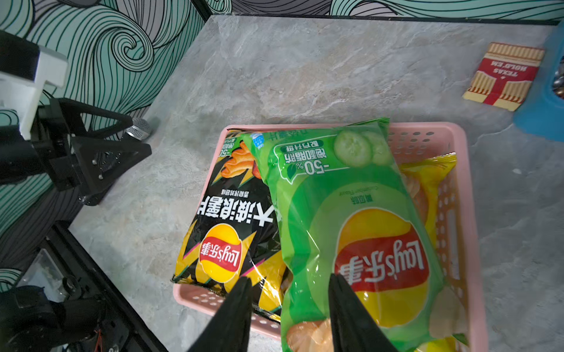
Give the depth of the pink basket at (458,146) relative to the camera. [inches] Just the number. 8.8
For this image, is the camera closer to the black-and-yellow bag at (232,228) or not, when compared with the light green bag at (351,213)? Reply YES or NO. NO
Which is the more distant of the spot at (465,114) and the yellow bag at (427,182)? spot at (465,114)
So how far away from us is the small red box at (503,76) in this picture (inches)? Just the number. 11.6
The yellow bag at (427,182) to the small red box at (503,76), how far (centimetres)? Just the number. 23.2
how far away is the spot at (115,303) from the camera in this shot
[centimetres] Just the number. 39.0
